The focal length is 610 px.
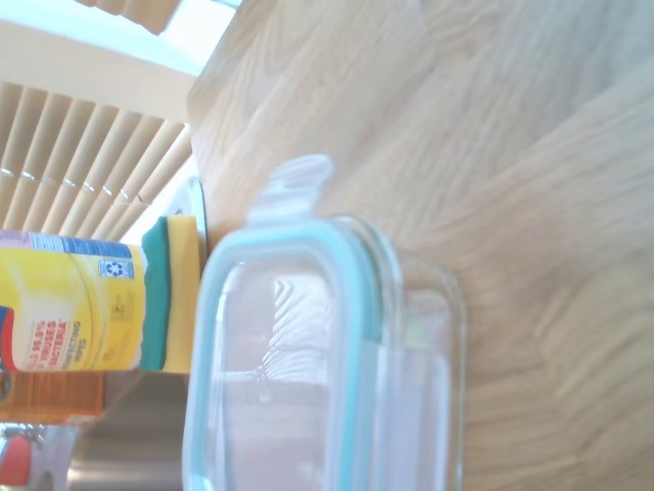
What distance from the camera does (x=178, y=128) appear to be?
0.618 meters

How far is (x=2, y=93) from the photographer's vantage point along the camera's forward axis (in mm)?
551

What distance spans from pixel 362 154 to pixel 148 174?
1.456ft

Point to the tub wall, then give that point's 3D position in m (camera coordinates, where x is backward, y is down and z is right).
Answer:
[429, 339], at (-0.243, 0.036, 0.037)

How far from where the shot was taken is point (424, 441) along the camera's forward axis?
8.84 inches

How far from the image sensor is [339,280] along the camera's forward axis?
19.5cm

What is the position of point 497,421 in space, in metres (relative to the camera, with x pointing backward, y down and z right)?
(-0.212, 0.059, 0.056)

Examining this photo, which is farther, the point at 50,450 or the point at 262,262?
the point at 50,450

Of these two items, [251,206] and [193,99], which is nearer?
[251,206]

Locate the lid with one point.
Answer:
(277, 358)

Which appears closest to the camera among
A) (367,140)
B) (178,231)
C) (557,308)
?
(557,308)

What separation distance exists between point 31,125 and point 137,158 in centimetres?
10.4

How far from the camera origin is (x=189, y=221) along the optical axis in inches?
16.34

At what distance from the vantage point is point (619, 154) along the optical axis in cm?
18.8

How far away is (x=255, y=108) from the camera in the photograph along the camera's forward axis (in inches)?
15.60

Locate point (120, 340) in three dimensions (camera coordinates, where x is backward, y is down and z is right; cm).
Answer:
(-47.7, 7.0, -16.7)

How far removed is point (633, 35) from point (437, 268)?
10.4cm

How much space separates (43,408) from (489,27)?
501 millimetres

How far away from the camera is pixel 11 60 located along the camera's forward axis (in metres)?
0.510
